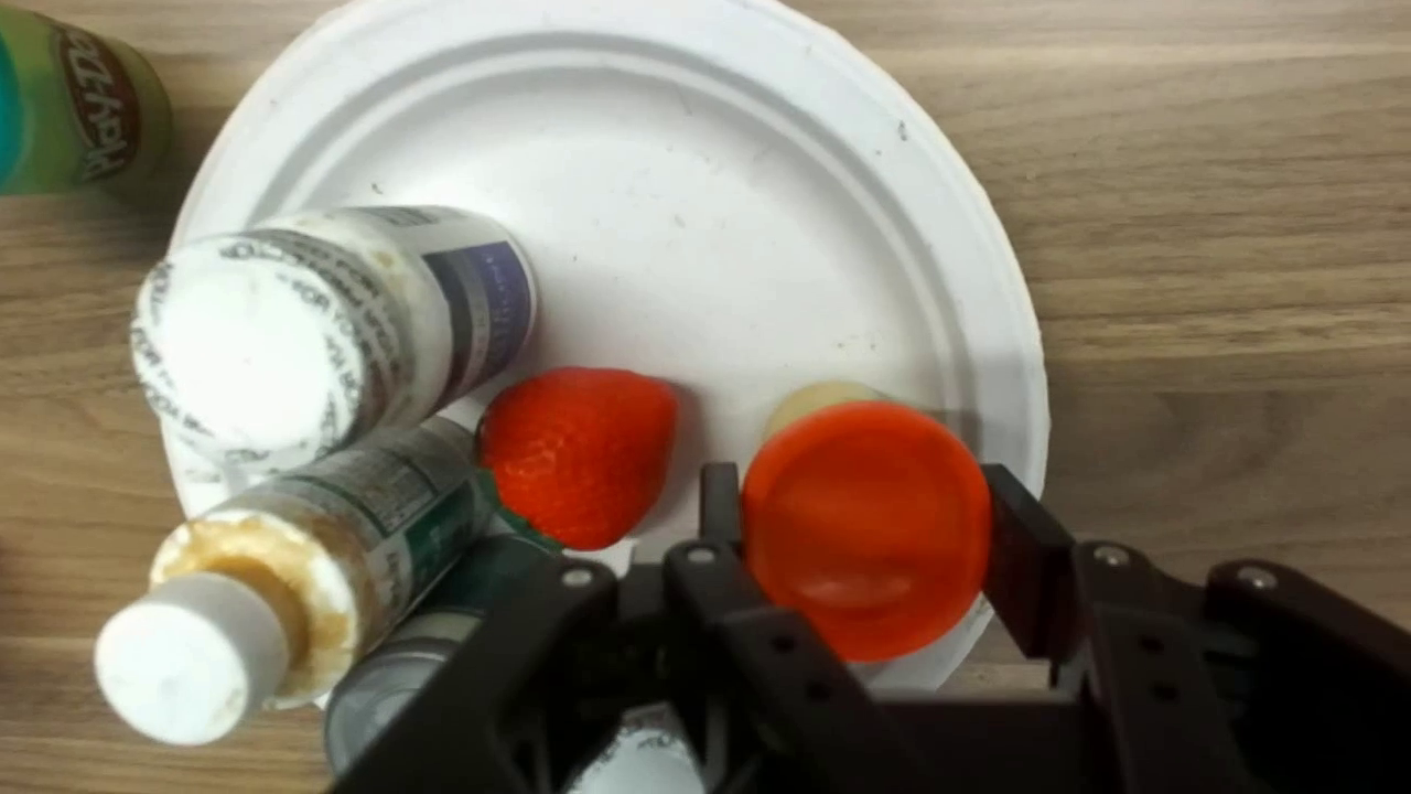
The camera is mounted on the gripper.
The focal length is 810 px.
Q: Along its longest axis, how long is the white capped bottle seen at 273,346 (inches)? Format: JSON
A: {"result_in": 3.3}
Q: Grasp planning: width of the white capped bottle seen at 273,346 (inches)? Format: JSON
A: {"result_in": 1.6}
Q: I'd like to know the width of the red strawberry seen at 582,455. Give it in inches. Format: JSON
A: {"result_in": 1.7}
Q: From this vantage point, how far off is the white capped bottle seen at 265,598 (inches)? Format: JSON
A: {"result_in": 5.5}
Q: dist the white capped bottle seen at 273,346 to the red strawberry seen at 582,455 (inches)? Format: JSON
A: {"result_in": 2.6}
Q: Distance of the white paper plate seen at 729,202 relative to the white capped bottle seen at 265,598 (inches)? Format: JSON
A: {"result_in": 5.0}
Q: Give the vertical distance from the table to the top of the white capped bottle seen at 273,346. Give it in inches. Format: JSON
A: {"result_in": 3.4}
